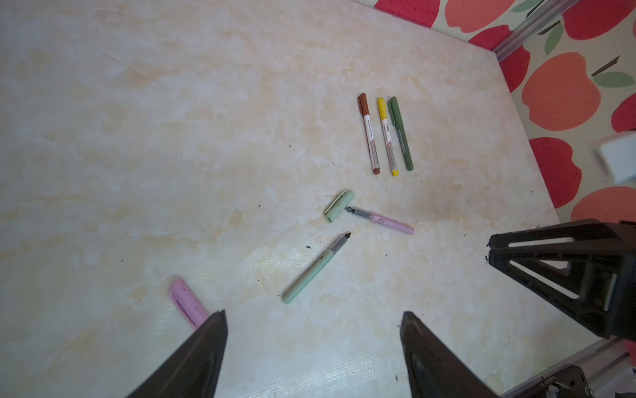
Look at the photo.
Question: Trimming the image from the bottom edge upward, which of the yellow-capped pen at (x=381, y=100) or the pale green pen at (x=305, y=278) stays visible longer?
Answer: the yellow-capped pen

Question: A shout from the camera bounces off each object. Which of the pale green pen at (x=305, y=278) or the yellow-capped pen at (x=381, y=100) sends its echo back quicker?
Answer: the pale green pen

